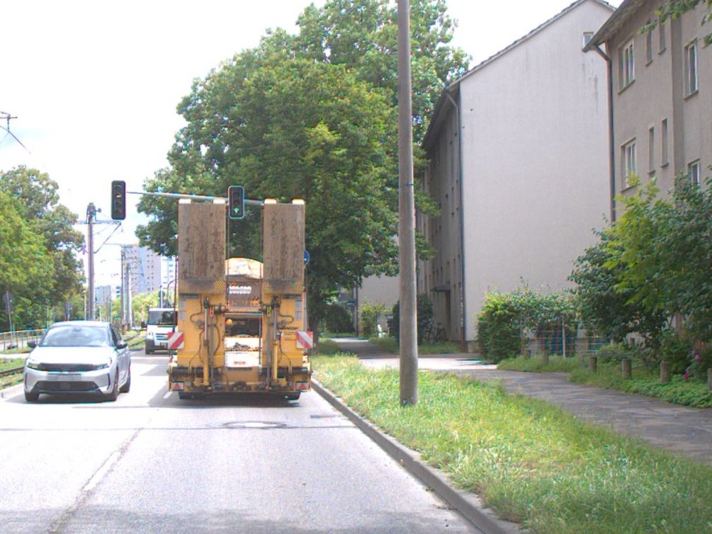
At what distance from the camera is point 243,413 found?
18236mm

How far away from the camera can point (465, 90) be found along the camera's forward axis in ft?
141

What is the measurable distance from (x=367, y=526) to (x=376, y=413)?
760cm

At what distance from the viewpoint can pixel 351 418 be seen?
57.8ft

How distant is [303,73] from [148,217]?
11459mm

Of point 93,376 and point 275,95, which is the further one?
point 275,95

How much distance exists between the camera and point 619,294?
76.2 feet

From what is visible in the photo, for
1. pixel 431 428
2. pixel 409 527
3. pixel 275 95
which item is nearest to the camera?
pixel 409 527

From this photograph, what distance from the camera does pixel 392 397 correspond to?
17485mm

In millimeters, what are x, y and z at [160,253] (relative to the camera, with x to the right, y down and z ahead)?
(-8530, -569, 49577)

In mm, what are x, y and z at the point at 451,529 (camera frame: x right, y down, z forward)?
(695, 1827, 8366)

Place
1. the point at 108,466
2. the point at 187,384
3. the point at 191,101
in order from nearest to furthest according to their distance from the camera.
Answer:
the point at 108,466
the point at 187,384
the point at 191,101

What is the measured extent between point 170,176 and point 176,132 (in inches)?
209

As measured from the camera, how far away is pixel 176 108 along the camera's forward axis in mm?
51229

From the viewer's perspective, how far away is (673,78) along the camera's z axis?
92.6ft

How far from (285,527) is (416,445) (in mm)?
4471

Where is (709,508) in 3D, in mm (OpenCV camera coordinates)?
(2259, 1475, 7497)

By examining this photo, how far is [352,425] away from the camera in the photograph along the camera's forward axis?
16.6m

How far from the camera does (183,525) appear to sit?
8.41m

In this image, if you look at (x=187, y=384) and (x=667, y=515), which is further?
(x=187, y=384)

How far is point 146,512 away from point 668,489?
3.91 meters

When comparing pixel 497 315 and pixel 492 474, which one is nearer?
pixel 492 474

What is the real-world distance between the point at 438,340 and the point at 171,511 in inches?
1698
